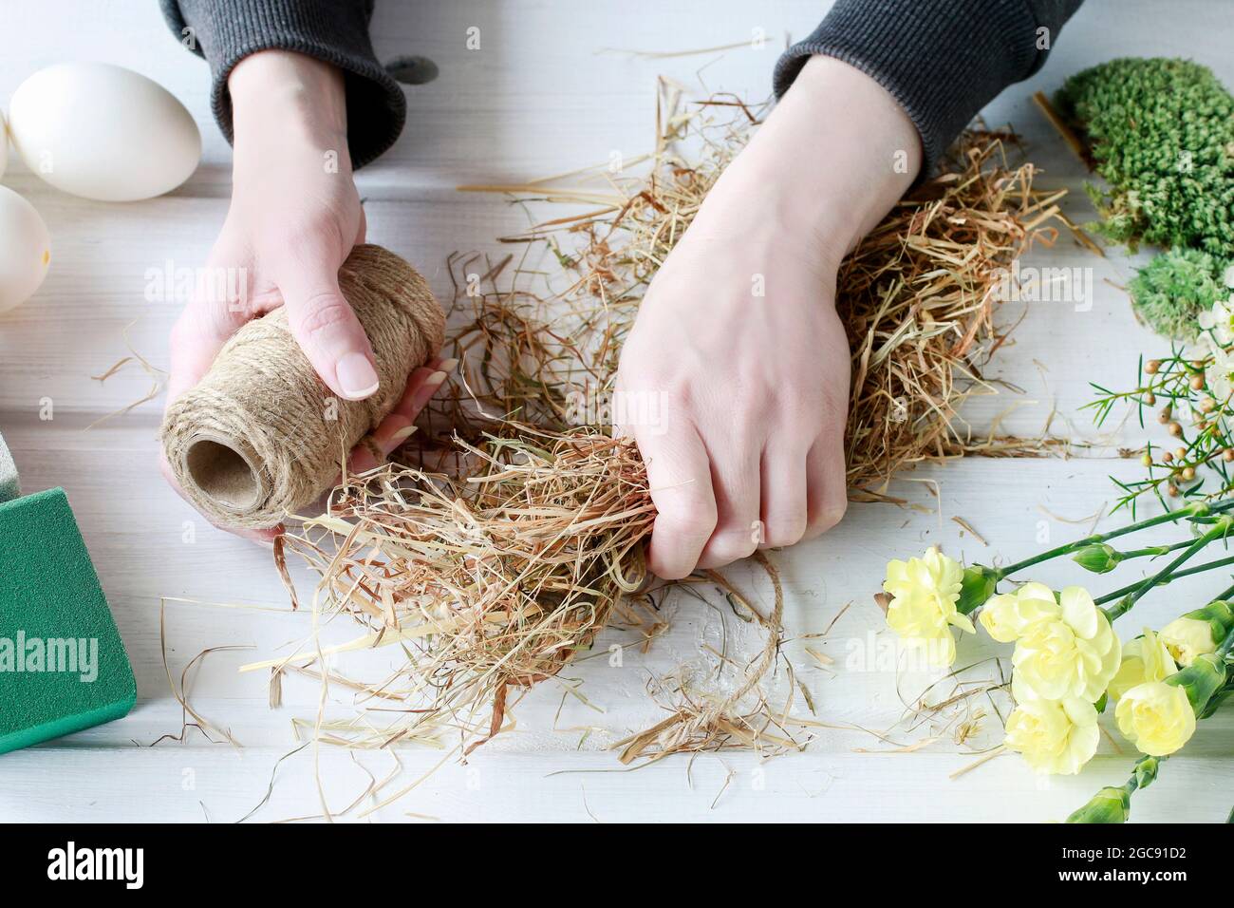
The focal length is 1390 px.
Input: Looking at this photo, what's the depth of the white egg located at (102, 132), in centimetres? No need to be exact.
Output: 46 centimetres
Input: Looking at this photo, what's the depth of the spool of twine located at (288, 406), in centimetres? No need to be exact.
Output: 39 centimetres
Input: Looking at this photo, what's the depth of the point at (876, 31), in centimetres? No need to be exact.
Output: 44 centimetres
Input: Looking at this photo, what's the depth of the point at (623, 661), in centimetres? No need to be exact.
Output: 43 centimetres
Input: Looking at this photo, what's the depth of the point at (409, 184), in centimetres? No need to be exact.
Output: 49 centimetres
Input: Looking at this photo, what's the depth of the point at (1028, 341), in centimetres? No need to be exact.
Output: 47 centimetres
